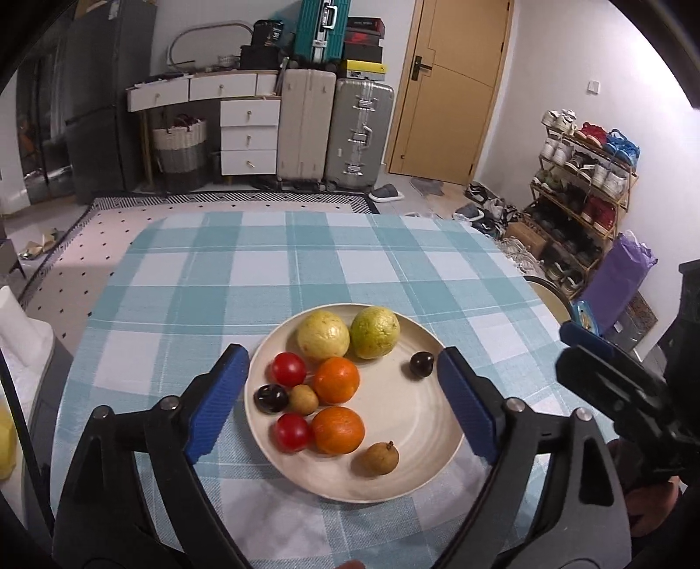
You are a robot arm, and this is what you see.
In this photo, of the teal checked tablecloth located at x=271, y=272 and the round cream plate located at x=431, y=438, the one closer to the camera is the round cream plate.
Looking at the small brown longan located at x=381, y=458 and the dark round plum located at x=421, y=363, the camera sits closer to the small brown longan.
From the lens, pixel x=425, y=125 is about 1950 millimetres away.
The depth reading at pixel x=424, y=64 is 1575 millimetres.
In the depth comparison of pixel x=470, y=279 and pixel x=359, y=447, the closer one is pixel x=359, y=447.
